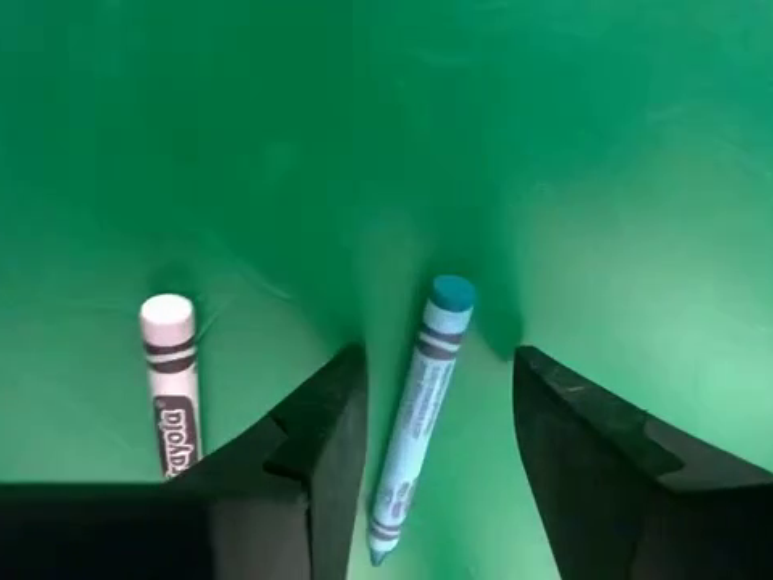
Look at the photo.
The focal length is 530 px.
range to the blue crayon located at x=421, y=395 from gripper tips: 0.9 cm
